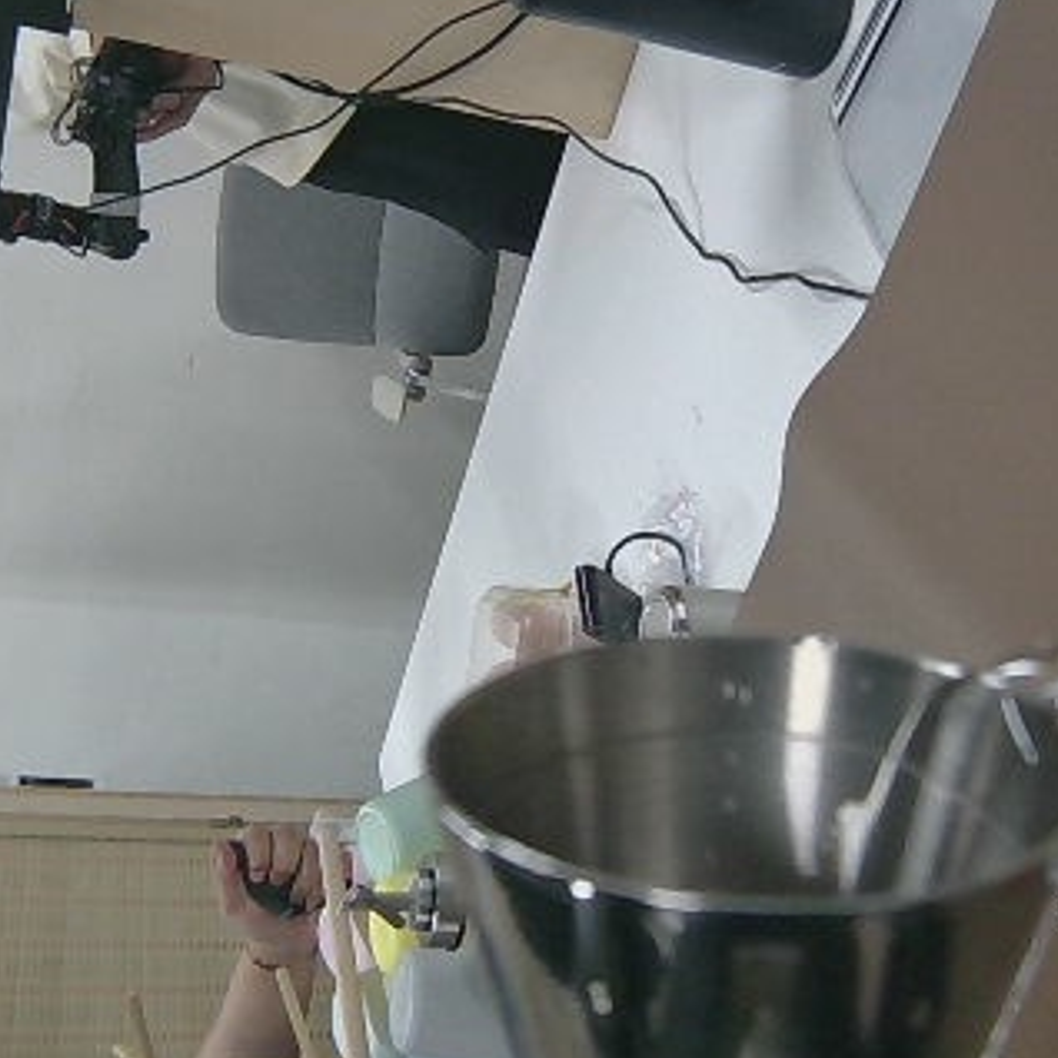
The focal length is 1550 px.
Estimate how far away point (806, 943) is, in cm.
17.0
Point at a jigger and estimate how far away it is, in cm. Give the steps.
Position in the image: (677, 963)
Opposite edges: (474, 934), (1033, 934)
Span in the image = 1033 − 474 = 559 px
Actual span ≈ 6.8 cm
Distance from the camera = focal length × actual span / span in the image = 1550 × 6.8 / 559 = 18.9 cm
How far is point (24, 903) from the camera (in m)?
1.93
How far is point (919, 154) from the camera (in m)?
0.70
